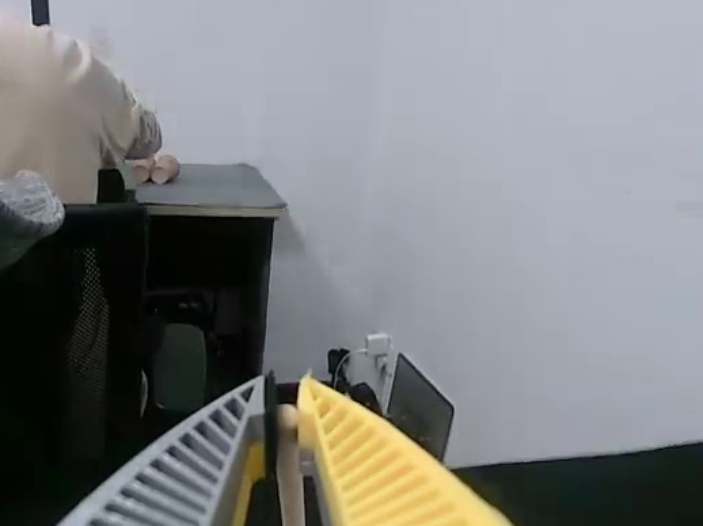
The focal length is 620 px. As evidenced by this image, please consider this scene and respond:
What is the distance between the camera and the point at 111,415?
607 mm

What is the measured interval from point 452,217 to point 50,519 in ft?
2.911

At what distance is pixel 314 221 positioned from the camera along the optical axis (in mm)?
1522

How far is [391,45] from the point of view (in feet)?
4.544

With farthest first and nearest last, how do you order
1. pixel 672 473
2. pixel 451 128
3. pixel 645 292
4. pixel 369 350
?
pixel 369 350
pixel 451 128
pixel 645 292
pixel 672 473

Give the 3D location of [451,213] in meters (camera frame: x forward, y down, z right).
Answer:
(1.186, -0.094, 0.188)

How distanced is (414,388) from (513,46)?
69.2 centimetres

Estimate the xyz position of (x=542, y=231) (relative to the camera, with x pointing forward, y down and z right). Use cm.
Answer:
(97.0, -4.9, 29.2)

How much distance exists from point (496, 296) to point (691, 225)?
1.209 ft

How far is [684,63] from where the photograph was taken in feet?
2.489

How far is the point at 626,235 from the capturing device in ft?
2.736

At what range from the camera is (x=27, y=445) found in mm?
556

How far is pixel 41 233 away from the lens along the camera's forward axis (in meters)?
0.394

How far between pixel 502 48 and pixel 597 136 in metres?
0.266

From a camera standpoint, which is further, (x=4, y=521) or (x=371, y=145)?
(x=371, y=145)

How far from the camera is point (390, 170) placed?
1.402m

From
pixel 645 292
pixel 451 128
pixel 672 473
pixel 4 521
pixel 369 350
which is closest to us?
pixel 4 521

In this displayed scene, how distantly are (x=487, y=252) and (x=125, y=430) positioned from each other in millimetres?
689

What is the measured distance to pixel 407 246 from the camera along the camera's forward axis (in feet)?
4.395

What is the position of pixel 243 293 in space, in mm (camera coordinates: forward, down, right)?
(1482, 74, -262)

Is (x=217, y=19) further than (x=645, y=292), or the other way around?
(x=217, y=19)

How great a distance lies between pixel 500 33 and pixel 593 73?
229 mm

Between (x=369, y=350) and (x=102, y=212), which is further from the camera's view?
(x=369, y=350)
